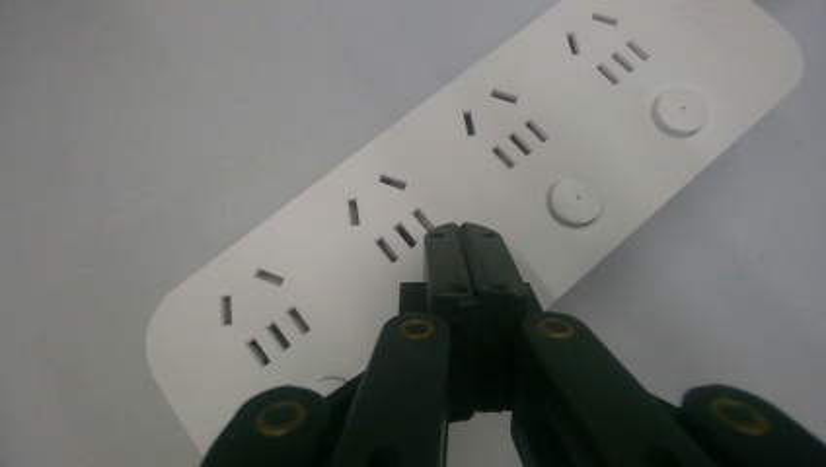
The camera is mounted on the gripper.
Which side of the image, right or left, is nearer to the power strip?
right
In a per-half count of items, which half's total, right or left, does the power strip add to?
right
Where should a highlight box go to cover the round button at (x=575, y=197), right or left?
right
